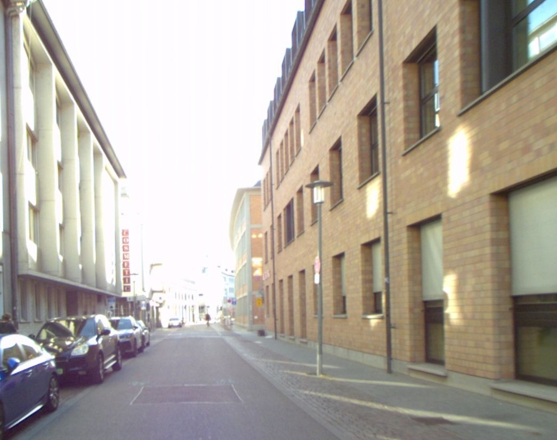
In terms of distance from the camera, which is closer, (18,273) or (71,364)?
(71,364)

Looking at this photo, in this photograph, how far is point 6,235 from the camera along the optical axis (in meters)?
13.5

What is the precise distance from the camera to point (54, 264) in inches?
693

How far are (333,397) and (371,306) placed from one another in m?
5.34

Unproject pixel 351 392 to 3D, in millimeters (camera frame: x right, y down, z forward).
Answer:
(1495, 3669, 10326)

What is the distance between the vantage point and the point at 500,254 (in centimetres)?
907

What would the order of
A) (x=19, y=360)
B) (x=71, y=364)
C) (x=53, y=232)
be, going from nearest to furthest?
(x=19, y=360) < (x=71, y=364) < (x=53, y=232)

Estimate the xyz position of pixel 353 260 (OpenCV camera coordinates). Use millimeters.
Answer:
(2095, 1288, 15556)

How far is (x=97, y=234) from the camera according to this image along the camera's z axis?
1122 inches

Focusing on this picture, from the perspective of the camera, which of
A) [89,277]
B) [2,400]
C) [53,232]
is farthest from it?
[89,277]

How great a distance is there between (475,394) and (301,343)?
1429 cm

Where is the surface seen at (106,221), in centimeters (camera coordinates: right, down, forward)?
(-1064, -6, 2878)

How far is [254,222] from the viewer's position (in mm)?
48486

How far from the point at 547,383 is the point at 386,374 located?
4937mm

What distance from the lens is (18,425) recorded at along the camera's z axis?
5.79 meters

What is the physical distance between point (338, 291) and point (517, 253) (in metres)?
9.15

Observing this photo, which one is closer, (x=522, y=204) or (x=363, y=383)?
(x=522, y=204)

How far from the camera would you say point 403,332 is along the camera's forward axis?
39.1ft

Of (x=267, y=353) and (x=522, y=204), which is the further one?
(x=267, y=353)

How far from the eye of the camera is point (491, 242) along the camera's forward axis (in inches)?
357

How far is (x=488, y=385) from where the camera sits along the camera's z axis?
8.78 metres

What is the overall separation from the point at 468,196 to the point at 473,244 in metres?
0.89

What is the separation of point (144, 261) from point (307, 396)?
39.2 metres
